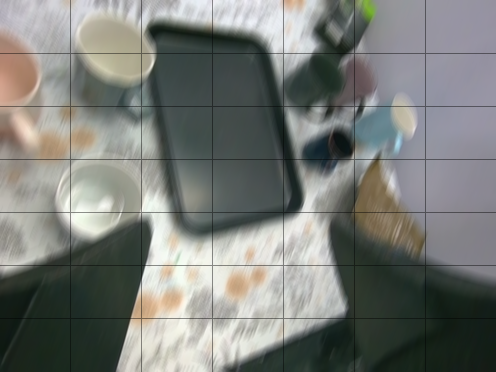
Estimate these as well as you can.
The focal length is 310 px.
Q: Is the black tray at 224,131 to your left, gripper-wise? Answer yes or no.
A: Yes
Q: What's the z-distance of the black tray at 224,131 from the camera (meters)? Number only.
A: 0.517
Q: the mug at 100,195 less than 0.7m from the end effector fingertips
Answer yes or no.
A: Yes
